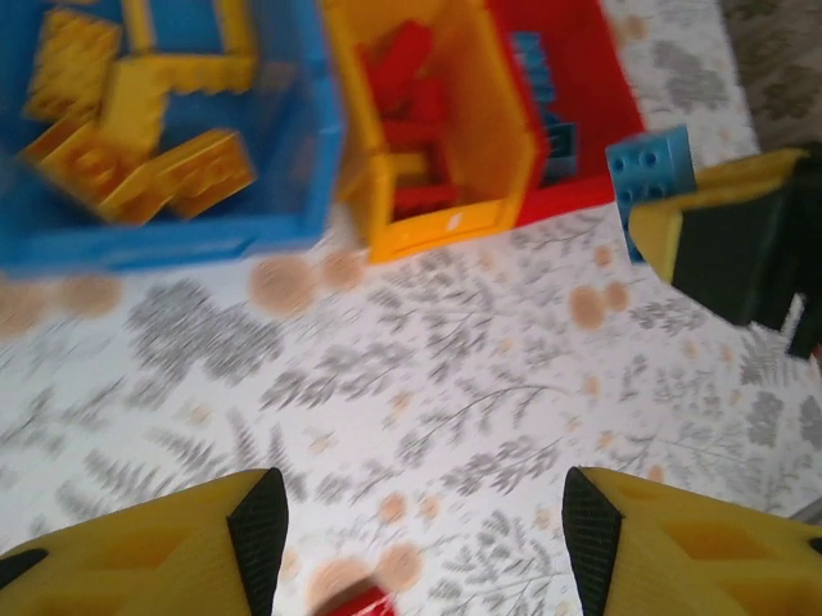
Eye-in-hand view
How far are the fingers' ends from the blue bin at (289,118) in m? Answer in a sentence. The blue bin at (289,118) lies roughly 0.233 m from the fingertips.
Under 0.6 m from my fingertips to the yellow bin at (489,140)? Yes
